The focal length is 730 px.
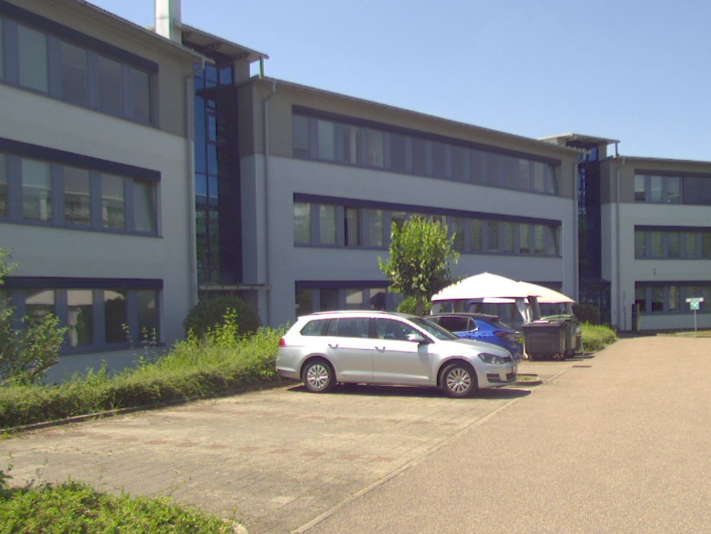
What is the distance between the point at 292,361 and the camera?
1346cm

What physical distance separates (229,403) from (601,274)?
1333 inches

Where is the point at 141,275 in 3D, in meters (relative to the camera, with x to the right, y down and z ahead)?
(-6.26, 0.26, 22.21)

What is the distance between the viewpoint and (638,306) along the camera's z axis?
38.7m

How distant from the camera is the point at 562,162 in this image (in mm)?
38826

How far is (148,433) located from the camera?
9095 mm

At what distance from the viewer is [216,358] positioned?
13.4 meters

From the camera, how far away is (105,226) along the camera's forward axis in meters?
22.3

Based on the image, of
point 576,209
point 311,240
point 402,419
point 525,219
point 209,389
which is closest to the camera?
point 402,419

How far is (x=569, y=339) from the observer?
848 inches

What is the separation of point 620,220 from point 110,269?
29.8 m

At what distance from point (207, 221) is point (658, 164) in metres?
28.0

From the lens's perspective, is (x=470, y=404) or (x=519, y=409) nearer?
(x=519, y=409)

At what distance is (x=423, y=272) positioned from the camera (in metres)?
15.1

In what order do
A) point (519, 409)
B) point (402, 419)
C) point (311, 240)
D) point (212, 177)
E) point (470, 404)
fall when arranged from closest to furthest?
point (402, 419) < point (519, 409) < point (470, 404) < point (212, 177) < point (311, 240)

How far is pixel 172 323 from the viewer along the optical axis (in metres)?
23.3

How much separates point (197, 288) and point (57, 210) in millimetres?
5477

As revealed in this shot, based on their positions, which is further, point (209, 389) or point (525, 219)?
point (525, 219)

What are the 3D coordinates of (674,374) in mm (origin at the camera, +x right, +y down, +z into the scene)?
(7059, 2309, 15354)

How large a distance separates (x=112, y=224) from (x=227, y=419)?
44.2 ft

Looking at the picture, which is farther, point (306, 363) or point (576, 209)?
point (576, 209)

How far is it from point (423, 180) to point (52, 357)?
22.5 metres

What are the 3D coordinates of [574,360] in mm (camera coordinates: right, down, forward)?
(6604, 2714, 21270)
